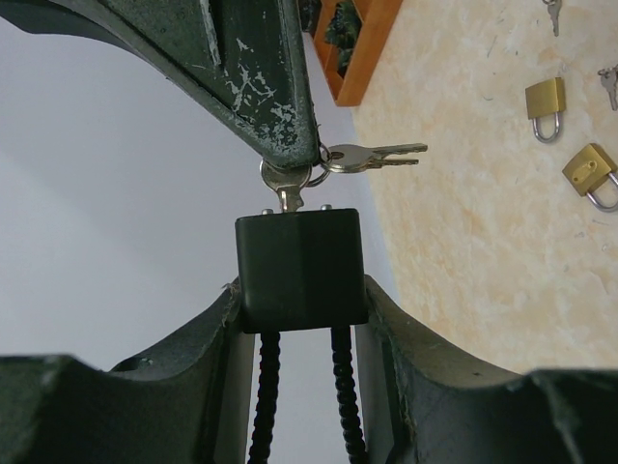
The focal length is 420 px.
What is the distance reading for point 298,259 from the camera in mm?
107

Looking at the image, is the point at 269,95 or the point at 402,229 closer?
the point at 269,95

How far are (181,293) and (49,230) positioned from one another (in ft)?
0.766

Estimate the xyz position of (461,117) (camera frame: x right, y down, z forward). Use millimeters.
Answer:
(193, -145, 529)

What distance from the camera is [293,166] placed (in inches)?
4.53

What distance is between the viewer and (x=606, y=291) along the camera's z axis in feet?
1.220

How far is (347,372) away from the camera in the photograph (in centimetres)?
11.3

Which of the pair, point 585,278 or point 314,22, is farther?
point 314,22

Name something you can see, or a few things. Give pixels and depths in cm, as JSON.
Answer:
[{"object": "black padlock", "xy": [300, 270], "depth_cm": 10.7}, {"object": "silver key", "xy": [287, 196], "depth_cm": 12.0}]

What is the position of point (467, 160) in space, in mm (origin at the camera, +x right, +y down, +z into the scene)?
(200, -90, 526)

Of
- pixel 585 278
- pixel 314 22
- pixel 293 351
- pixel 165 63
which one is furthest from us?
pixel 314 22

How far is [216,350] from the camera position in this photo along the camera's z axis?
84 millimetres

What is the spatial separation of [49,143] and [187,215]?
26.2 cm

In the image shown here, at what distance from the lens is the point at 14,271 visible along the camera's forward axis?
0.642 metres

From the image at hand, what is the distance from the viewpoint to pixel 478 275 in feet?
1.752

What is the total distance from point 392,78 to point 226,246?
39.6 cm

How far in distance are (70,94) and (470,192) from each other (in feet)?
2.270

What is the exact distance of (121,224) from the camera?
70.0 cm
